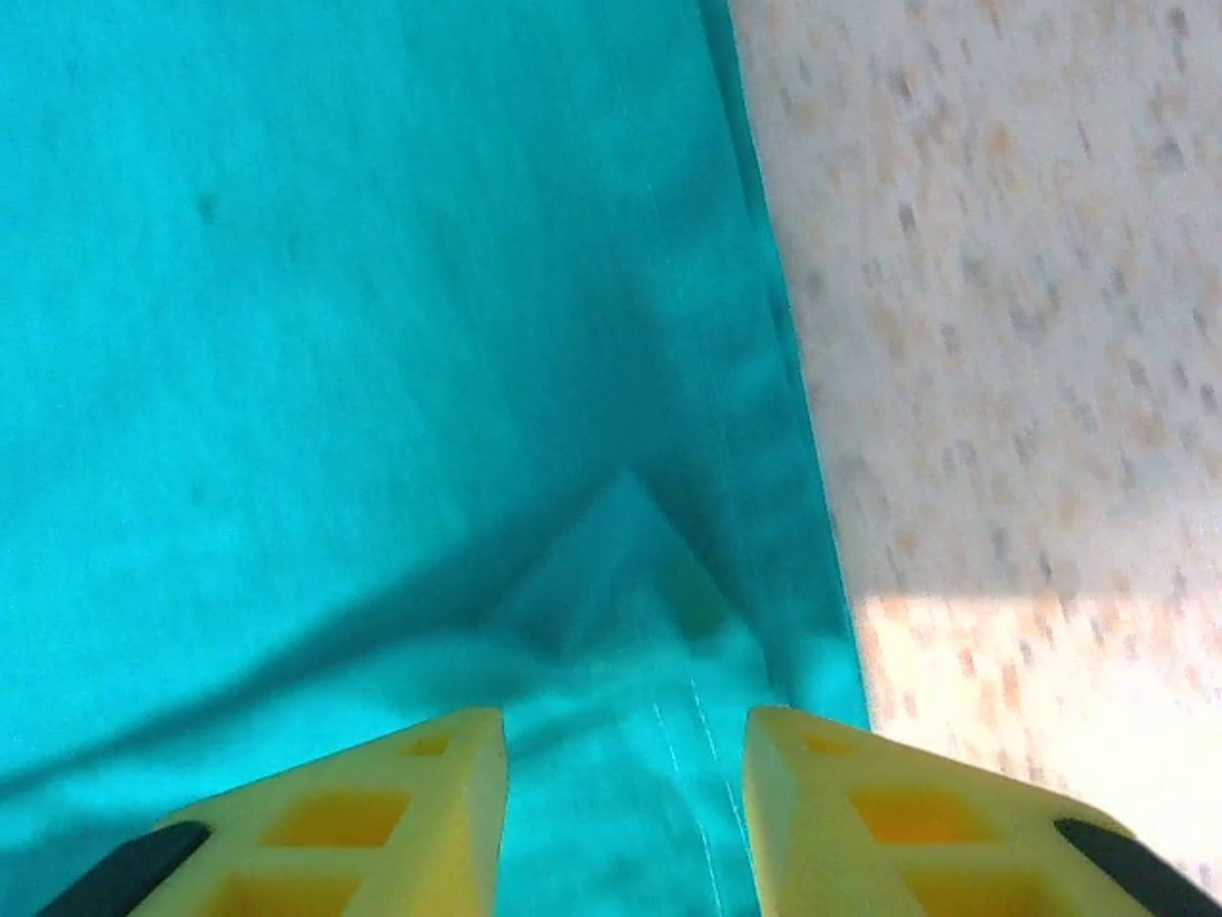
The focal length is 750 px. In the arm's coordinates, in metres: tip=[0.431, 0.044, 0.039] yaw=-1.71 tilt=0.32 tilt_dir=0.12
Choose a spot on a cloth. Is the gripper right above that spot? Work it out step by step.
Cloth: at (384, 285)
Spot straight below the gripper: (636, 668)
Gap right in the picture ~ -0.036 m
Gap up in the picture ~ 0.059 m
Picture right, in the arm's axes = (cos(yaw), sin(yaw)) = (cos(-1.71), sin(-1.71)) = (-0.139, -0.990)
Picture up, in the arm's axes = (-sin(yaw), cos(yaw)) = (0.990, -0.139)
Move = gap right * picture right + gap up * picture up = -0.036 * (-0.139, -0.990) + 0.059 * (0.990, -0.139) = (0.063, 0.027) m
Goal = tip + move = (0.431, 0.044) + (0.063, 0.027) = (0.494, 0.071) m
Length of the move = sqrt(0.063**2 + 0.027**2) = 0.069 m
Lined up (within 0.02 m)? 0.069 >= 0.02, so no
